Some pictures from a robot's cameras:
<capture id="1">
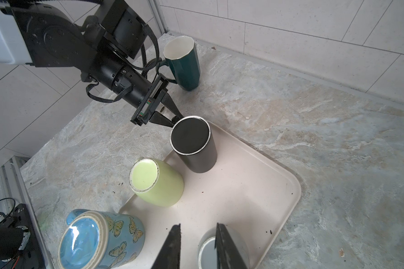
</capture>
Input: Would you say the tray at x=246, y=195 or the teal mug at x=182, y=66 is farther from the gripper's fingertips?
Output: the teal mug
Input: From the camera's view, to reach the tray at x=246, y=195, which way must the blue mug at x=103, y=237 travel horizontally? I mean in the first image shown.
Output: right
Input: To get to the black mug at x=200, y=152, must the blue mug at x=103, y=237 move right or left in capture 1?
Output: right
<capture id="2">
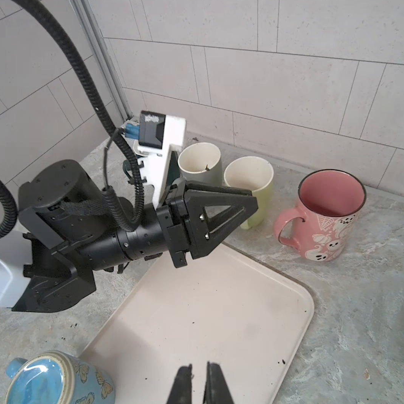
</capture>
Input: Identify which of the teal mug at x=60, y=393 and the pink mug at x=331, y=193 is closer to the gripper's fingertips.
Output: the teal mug
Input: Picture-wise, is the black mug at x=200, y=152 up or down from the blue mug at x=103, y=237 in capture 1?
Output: up
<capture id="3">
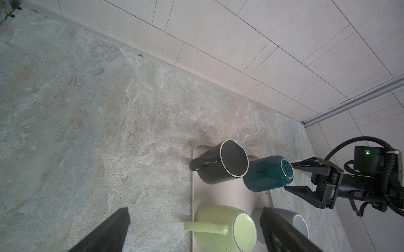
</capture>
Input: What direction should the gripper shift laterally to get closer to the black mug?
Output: right
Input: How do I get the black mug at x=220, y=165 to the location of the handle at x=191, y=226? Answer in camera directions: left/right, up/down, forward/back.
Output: left by 5.8 cm, down by 9.8 cm, back by 2.4 cm
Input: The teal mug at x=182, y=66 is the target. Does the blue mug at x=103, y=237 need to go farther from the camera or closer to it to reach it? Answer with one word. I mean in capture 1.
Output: farther
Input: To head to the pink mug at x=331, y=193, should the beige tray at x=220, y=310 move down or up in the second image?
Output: up
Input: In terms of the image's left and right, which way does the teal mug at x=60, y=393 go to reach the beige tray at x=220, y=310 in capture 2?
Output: right
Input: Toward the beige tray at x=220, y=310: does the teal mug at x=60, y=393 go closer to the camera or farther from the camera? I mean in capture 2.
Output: farther
